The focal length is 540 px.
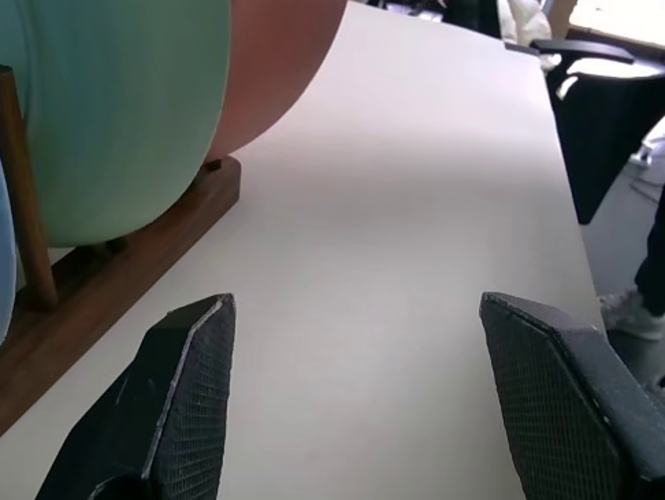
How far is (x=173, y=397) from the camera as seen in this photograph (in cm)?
6.5

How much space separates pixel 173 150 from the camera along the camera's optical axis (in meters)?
0.166

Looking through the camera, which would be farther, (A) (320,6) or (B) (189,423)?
(A) (320,6)

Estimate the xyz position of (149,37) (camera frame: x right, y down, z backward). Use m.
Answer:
(-0.048, -0.056, -0.141)

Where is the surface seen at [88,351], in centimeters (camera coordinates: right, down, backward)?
(-9.3, 3.8, -19.9)

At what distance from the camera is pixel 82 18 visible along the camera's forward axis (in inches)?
5.30

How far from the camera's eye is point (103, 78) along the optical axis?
0.144 m

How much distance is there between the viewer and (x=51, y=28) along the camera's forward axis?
5.33 inches

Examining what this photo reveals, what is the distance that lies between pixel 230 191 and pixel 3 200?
8.10 inches

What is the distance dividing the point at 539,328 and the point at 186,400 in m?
0.051

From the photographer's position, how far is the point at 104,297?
20.3 cm

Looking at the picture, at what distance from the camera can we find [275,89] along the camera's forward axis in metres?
0.231

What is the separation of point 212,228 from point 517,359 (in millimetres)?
211

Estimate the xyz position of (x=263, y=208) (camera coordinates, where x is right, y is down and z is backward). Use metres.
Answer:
(-0.038, -0.022, -0.295)

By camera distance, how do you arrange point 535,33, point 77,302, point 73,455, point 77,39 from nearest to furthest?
point 73,455, point 77,39, point 77,302, point 535,33

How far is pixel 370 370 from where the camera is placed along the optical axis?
216 mm

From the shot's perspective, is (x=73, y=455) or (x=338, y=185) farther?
(x=338, y=185)

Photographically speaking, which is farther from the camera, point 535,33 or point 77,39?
point 535,33

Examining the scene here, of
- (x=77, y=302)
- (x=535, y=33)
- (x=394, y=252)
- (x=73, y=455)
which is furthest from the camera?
(x=535, y=33)

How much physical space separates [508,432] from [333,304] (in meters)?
0.155

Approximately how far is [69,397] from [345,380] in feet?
0.330

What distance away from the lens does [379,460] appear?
18.3 centimetres

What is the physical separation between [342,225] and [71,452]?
0.241 meters
